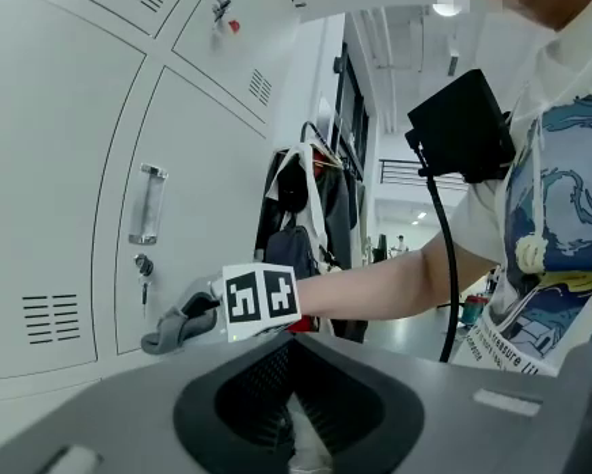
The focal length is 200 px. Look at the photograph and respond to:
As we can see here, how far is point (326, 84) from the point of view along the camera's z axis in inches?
65.11

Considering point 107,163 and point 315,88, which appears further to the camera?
point 315,88

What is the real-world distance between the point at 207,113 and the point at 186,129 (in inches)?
2.01

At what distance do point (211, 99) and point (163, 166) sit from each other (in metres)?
0.144

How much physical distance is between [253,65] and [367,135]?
5.091 metres

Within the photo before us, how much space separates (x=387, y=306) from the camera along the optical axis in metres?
0.293

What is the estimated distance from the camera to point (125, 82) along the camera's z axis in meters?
0.171

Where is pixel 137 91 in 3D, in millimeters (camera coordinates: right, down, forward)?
(-201, -185, 189)

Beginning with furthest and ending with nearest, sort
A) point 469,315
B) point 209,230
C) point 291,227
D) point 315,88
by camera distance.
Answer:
point 469,315 → point 315,88 → point 291,227 → point 209,230

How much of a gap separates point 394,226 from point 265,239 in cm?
568.5

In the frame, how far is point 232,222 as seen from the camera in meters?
0.393

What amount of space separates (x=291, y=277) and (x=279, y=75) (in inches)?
19.01

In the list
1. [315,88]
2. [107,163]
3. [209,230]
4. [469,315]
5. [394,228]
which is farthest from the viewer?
[394,228]

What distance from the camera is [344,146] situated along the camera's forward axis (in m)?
3.084

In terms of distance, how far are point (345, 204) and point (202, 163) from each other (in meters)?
1.015

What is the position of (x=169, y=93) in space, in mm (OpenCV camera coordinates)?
(-179, -204, 227)

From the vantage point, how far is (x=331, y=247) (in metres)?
1.162

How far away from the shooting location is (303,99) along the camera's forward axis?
4.469 feet

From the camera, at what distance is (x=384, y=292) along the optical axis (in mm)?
291

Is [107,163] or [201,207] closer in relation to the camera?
[107,163]

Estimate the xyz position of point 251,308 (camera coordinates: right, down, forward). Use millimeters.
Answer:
(-47, 78, 212)

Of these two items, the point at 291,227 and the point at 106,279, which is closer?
the point at 106,279

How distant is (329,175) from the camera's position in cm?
120.6
